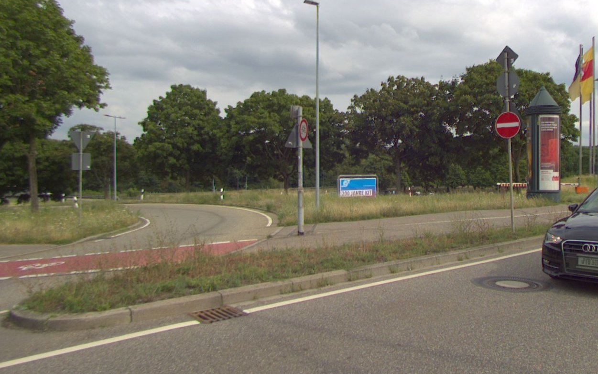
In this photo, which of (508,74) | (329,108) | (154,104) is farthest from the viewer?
(154,104)

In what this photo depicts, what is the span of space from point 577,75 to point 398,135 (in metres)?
35.8

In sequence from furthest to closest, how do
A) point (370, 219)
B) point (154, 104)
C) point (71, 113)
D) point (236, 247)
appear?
point (154, 104) > point (71, 113) > point (370, 219) > point (236, 247)

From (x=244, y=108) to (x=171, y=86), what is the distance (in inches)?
412

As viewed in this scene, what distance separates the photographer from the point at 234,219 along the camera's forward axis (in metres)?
20.5

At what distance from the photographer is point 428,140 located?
44.6m

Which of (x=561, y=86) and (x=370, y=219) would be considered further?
(x=561, y=86)

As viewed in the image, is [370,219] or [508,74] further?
[508,74]

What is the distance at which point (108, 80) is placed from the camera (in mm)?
29069

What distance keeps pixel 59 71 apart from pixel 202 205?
11395 mm

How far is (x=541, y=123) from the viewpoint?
20914 mm

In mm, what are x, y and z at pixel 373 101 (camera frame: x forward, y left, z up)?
(46973, -7537, 8310)

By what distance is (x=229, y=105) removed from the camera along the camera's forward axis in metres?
52.8

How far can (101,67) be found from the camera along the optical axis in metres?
29.0

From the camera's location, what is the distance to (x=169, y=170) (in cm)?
6270

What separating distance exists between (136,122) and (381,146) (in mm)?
28277

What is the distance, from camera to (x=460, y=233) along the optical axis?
33.7 ft

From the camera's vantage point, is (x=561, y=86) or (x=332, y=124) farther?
(x=332, y=124)

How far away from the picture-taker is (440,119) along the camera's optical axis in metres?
46.6

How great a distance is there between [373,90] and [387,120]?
410 centimetres

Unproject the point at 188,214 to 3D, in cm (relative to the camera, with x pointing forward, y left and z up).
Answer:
(2652, 592, -140)

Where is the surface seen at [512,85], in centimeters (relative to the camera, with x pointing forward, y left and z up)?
(4003, -1886, 863)

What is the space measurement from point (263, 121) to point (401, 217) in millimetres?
33752
